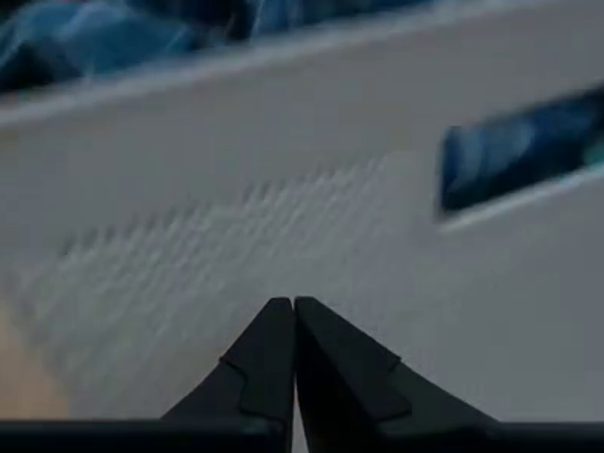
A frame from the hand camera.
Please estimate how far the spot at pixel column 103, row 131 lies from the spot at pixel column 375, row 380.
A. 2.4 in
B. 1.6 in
A.
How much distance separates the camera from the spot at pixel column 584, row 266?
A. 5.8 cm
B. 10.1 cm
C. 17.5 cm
C.
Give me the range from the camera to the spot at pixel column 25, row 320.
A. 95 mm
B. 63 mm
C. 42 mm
A.
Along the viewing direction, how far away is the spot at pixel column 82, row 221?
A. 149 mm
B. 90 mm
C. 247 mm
B.
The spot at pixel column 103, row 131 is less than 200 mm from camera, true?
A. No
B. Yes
B.
